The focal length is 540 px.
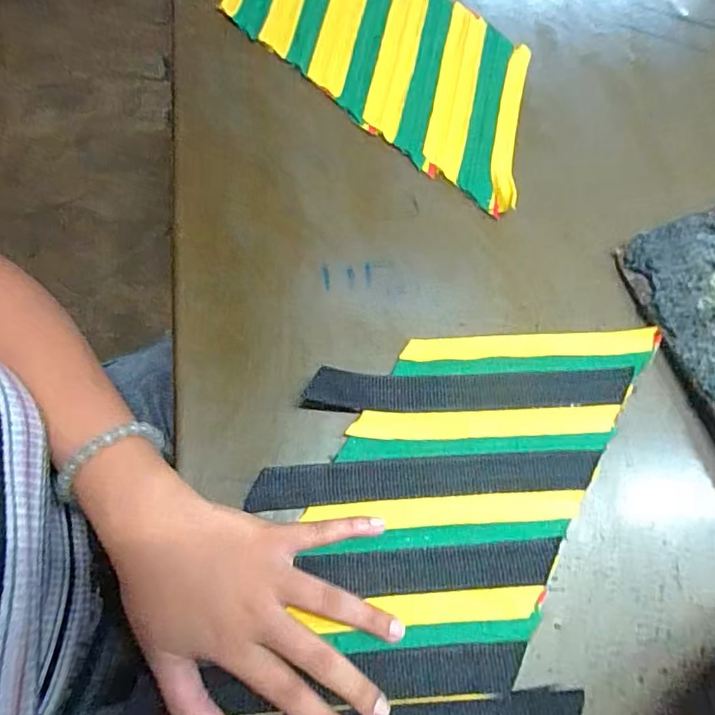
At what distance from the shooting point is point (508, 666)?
0.293 meters

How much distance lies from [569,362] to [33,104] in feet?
5.152

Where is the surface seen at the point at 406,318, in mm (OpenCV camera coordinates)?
(34, -27, 369)

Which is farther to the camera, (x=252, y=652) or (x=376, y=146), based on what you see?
(x=376, y=146)

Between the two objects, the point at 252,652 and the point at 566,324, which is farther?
the point at 566,324

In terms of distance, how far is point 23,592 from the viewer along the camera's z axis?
243mm

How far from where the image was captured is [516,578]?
1.013 feet

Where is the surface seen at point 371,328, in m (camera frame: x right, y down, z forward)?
(0.010, -0.020, 0.367)

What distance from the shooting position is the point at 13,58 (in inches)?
57.58

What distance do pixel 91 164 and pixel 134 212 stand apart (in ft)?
0.682

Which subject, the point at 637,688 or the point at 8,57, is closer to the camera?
the point at 637,688

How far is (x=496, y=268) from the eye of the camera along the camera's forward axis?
15.34 inches

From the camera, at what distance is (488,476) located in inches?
13.08

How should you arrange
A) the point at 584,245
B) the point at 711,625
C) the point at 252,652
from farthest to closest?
the point at 584,245
the point at 711,625
the point at 252,652

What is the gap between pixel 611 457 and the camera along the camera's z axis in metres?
0.338

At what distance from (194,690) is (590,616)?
222 millimetres

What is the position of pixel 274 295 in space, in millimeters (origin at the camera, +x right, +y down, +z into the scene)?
(-58, -43, 374)

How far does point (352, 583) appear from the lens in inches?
12.12

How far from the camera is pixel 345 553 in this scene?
0.312m

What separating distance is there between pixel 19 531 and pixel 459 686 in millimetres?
237

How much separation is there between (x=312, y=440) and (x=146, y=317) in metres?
0.928

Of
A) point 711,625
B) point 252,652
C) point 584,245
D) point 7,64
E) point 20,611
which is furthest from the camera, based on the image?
point 7,64

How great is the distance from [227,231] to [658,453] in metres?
0.326
